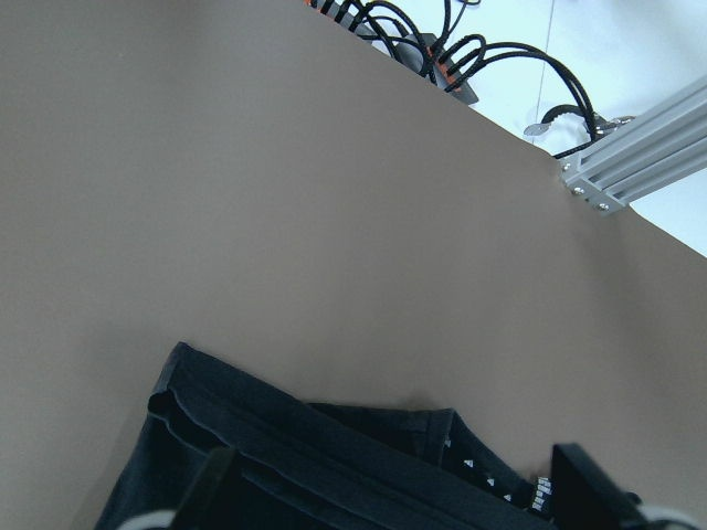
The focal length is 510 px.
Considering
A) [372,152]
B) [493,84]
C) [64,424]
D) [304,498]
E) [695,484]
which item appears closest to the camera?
[64,424]

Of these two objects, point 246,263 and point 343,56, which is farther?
point 343,56

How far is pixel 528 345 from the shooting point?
1.415ft

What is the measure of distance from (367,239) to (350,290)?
0.05m

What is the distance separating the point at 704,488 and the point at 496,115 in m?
0.45

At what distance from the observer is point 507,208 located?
472 millimetres

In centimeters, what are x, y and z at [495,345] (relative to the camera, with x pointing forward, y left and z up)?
(41.6, -11.4, -6.3)

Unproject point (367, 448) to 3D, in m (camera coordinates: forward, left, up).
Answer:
(0.322, -0.008, -0.114)

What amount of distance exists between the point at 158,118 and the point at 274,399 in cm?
20.4

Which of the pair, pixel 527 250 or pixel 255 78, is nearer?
pixel 255 78

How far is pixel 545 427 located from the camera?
16.20 inches

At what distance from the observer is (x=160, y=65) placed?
363 millimetres

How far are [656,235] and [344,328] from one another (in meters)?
0.40

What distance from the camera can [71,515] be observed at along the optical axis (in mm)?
254

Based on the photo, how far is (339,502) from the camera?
0.989ft

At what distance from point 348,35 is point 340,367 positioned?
288mm

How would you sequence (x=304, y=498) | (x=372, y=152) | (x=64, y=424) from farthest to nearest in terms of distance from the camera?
(x=372, y=152) → (x=304, y=498) → (x=64, y=424)

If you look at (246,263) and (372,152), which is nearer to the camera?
(246,263)

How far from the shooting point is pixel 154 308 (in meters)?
0.31

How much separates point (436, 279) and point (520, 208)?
5.12 inches

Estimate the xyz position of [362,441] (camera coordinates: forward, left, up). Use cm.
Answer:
(32.2, -0.5, -10.9)

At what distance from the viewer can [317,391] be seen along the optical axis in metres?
0.34

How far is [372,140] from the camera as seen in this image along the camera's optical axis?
42.5 cm
